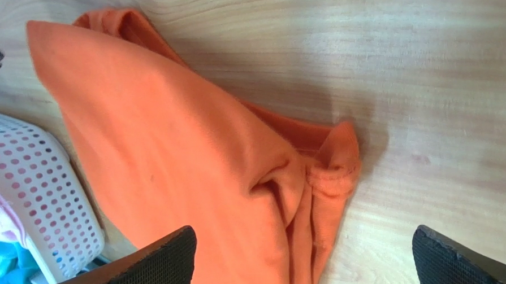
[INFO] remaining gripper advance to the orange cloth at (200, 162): 58 mm
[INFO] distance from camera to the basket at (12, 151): 391 mm
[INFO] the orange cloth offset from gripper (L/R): Left 60 mm
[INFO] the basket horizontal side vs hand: Left
